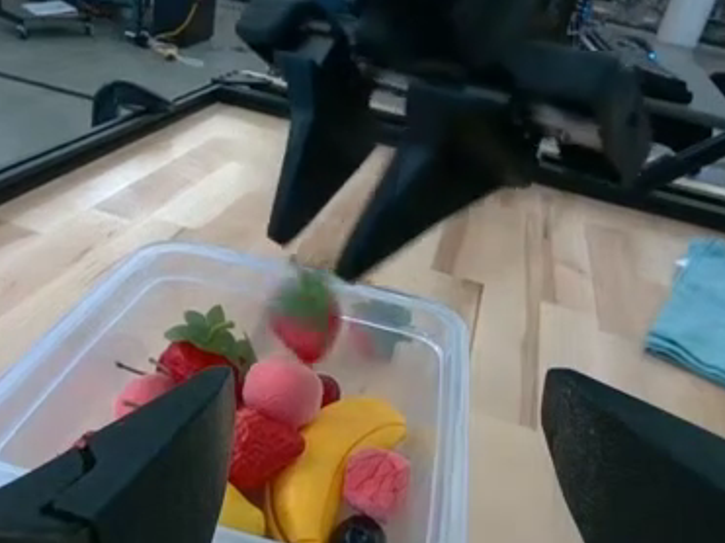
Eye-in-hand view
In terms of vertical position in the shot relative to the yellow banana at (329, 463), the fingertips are further up.
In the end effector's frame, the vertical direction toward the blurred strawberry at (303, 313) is down.
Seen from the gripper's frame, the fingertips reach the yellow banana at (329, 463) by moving 1cm to the left, 12cm down and 15cm forward.
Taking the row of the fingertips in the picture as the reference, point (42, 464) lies below it.
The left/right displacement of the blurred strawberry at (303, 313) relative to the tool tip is 3cm to the left.
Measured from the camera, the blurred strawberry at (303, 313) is 33cm away.
